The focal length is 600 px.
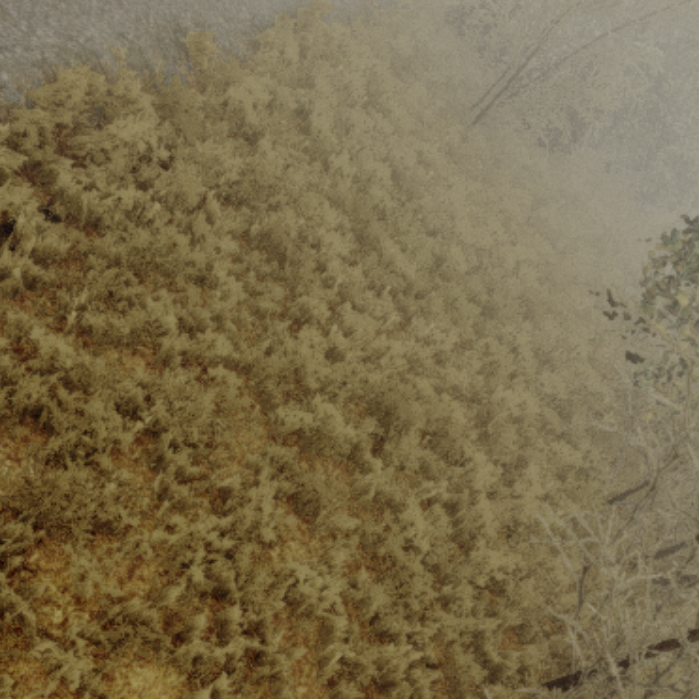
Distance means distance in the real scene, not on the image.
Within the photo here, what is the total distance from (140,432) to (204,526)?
1160mm

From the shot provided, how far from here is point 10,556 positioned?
436 cm

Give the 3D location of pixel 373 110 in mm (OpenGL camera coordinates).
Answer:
(597, 4881, -13411)

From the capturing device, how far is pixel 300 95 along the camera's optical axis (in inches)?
444

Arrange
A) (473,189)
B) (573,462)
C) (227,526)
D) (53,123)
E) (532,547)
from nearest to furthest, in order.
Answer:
(227,526) < (53,123) < (532,547) < (573,462) < (473,189)

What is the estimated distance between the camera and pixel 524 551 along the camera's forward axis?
7.12 metres

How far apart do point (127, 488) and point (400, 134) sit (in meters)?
10.9

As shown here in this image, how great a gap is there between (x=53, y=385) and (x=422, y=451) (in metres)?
4.02

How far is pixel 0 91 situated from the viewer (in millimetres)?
6554

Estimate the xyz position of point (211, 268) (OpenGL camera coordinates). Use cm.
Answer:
(-154, 87, -731)

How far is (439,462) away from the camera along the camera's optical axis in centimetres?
773

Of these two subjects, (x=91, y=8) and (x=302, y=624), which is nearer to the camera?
(x=302, y=624)

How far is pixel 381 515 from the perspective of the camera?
6.80 metres

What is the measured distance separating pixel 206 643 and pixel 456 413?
15.3ft

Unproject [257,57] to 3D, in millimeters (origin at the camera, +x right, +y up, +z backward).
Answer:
(-1482, 4832, -11188)

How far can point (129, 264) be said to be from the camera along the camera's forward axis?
6.52 m

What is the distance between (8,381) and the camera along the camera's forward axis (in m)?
5.03

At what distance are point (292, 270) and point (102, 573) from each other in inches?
176

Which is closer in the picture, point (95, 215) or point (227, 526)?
point (227, 526)

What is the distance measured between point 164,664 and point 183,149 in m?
5.88

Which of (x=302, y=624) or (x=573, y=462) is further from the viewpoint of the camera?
(x=573, y=462)

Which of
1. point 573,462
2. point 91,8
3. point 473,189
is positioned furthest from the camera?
point 473,189

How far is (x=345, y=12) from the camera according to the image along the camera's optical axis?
1593 cm
